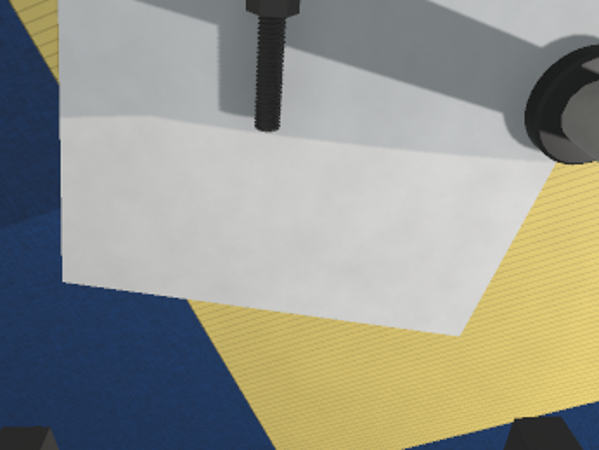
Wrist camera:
**If you measured from the camera, would the bolt at pixel (270, 47) or point (425, 270) be closer?
A: point (425, 270)
B: the bolt at pixel (270, 47)**
B: the bolt at pixel (270, 47)

**If you measured from the camera, would point (215, 284) or point (513, 30) be closer?
A: point (513, 30)
B: point (215, 284)**
A: point (513, 30)

**If you measured from the camera, would point (470, 141) or point (293, 393) be closer?
A: point (470, 141)
B: point (293, 393)**
A: point (470, 141)

